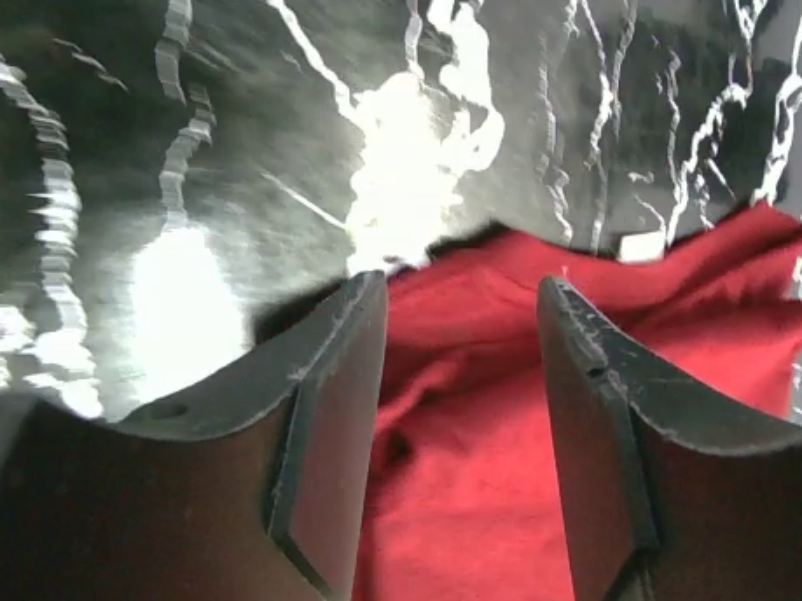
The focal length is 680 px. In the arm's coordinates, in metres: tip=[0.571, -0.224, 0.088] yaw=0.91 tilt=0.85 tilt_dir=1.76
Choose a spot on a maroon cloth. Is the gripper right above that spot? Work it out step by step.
Maroon cloth: pixel (462, 538)
Going straight down, the gripper lands at: (326, 220)
Offset right in the picture ≈ 0.036 m
Offset up in the picture ≈ -0.118 m
Picture right, in the arm's axes = (cos(yaw), sin(yaw)) = (cos(0.91), sin(0.91)) = (0.614, 0.790)
Picture up, in the arm's axes = (-sin(yaw), cos(yaw)) = (-0.790, 0.614)
Move = offset right * picture right + offset up * picture up = 0.036 * (0.614, 0.790) + (-0.118) * (-0.790, 0.614) = (0.115, -0.044) m
Target = tip + move = (0.571, -0.224) + (0.115, -0.044) = (0.686, -0.268) m
Length of the move = sqrt(0.115^2 + (-0.044)^2) = 0.123 m
Lined up (within 0.02 m)? 0.123 >= 0.02, so no
